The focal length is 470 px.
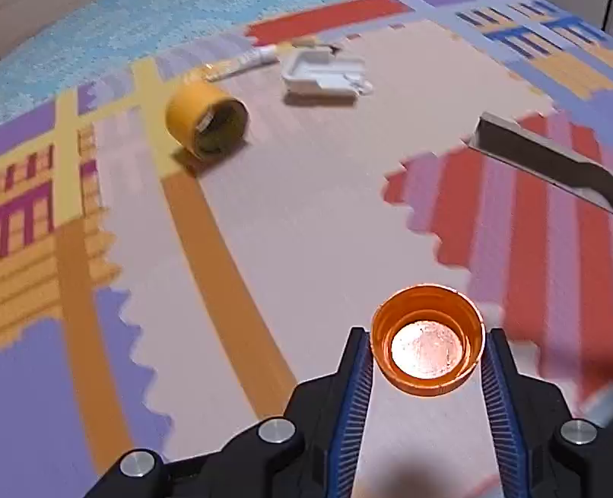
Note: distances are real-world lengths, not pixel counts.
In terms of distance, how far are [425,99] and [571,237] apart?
0.485 ft

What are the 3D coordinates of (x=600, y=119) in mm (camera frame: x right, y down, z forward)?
(208, -94, 278)

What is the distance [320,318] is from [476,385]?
7.4cm

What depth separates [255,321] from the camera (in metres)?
0.21

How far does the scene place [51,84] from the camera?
981 millimetres

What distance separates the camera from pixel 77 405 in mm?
192

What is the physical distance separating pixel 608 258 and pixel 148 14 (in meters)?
1.34

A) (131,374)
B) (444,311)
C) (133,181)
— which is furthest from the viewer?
(133,181)

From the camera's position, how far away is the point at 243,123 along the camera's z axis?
0.28 meters

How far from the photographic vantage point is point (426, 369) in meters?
0.12

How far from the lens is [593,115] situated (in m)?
0.28

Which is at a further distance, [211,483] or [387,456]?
[387,456]

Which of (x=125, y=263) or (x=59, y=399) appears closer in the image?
(x=59, y=399)

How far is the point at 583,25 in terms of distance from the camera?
1.251 ft

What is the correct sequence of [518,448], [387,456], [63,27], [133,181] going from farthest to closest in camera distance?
[63,27] → [133,181] → [387,456] → [518,448]

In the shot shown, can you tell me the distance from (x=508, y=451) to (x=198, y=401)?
143 millimetres

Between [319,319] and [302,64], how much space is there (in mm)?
210

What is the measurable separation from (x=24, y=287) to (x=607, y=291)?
1.047 ft

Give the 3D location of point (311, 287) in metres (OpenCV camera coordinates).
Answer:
(0.002, 0.018, 0.220)

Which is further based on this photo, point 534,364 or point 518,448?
point 534,364

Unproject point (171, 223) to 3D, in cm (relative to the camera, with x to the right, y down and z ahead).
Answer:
(-7.8, -1.4, 25.8)

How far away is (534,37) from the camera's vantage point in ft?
1.19

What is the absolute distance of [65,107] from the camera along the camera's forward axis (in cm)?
36.5
